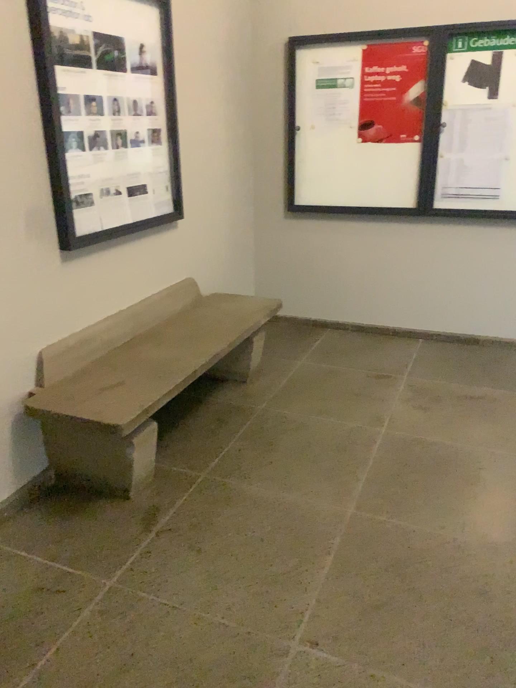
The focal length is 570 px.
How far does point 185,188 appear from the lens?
338cm

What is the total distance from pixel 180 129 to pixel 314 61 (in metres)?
1.18

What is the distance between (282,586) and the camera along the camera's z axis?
76.9 inches

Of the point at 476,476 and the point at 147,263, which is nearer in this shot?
the point at 476,476

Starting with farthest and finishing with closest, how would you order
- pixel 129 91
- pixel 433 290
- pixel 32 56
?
pixel 433 290 > pixel 129 91 > pixel 32 56

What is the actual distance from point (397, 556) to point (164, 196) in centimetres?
218

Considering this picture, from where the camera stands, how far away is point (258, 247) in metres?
4.37

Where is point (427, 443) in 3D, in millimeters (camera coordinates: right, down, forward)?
(833, 523, 2785)

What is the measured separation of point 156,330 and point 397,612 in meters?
1.84

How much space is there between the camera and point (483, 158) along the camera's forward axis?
3566 mm

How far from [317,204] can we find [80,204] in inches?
78.7

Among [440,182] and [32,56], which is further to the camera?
[440,182]

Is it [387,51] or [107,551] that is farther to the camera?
[387,51]

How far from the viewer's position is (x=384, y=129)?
3.75 metres

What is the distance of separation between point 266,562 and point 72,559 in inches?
27.9

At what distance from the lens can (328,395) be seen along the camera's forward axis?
130 inches

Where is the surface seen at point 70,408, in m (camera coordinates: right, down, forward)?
(-0.74, 0.29, 2.25)

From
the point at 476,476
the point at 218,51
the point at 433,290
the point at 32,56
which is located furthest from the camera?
the point at 433,290

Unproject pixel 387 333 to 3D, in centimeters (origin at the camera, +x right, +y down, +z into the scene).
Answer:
(96, -2, 420)

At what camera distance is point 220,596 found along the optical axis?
1.91 m

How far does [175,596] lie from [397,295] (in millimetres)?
2782

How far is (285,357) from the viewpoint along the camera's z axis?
3828 mm

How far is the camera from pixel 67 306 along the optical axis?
8.47 feet
